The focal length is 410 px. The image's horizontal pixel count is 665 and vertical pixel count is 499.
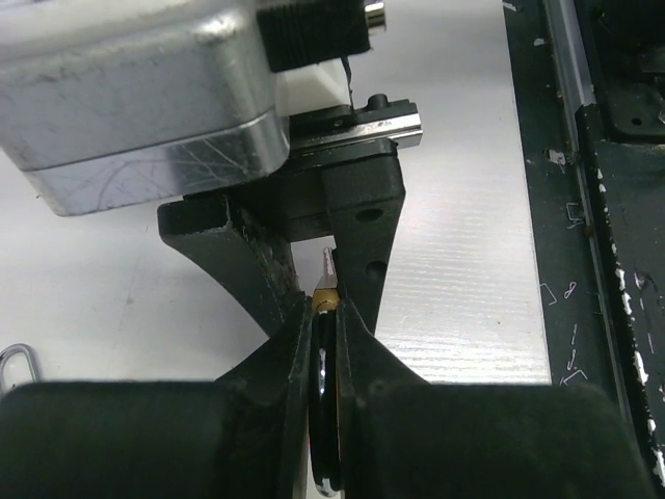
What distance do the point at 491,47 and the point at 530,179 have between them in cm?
11.0

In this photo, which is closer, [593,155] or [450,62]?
[593,155]

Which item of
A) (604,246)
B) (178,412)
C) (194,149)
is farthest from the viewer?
(604,246)

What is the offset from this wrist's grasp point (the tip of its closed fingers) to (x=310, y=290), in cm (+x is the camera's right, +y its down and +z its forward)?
(-1.0, 0.1, 8.1)

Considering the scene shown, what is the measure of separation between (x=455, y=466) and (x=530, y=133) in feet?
1.00

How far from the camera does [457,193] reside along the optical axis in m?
0.25

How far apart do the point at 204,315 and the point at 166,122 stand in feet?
0.59

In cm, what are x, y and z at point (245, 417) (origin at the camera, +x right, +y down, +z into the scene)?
(-0.8, 1.5, 3.8)

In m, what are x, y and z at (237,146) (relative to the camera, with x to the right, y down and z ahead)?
(-0.016, -0.018, 0.068)

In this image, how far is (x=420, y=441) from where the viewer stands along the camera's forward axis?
31 mm

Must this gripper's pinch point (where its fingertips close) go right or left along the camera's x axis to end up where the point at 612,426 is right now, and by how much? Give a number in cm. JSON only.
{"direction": "right", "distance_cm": 2.6}

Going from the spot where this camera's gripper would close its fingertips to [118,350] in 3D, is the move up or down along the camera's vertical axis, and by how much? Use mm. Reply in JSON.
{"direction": "down", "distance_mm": 34}

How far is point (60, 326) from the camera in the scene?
226mm

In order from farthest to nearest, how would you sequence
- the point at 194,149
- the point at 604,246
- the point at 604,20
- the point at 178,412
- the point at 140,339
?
the point at 604,20
the point at 604,246
the point at 140,339
the point at 194,149
the point at 178,412

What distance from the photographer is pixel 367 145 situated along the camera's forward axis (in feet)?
0.35

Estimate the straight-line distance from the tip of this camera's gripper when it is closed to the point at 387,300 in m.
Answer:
0.09

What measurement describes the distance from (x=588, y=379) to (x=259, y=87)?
243mm

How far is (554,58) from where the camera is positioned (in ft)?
1.04

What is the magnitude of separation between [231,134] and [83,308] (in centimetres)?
21.4

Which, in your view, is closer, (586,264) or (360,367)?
(360,367)

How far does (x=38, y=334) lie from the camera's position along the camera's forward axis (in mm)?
224

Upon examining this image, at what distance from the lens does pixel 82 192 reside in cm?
7.3

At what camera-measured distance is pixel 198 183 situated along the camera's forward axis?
0.243ft

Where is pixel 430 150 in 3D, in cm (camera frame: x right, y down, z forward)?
(6.3, -6.9, 26.6)

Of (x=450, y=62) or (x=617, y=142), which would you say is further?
(x=450, y=62)

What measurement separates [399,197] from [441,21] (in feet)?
0.89

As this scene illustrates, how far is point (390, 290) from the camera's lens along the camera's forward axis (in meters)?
0.23
